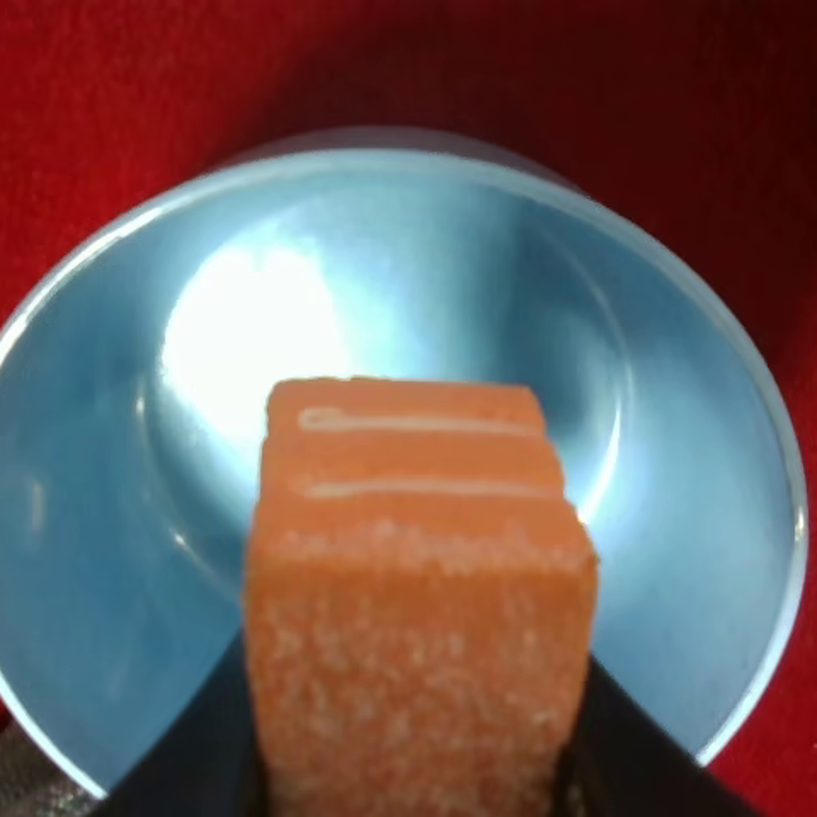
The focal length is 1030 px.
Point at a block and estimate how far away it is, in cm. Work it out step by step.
Pixel: (421, 613)
Endpoints: (245, 597), (594, 597)
Size in pixels = 594 - 245 = 349 px
Physical size ≈ 2.6 cm
Distance from the camera = focal length × physical size / size in pixels = 1030 × 2.6 / 349 = 7.7 cm
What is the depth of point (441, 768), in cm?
8.4
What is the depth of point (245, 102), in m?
0.176
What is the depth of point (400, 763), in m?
0.084
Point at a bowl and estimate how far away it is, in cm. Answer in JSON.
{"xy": [53, 564], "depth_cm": 16.4}
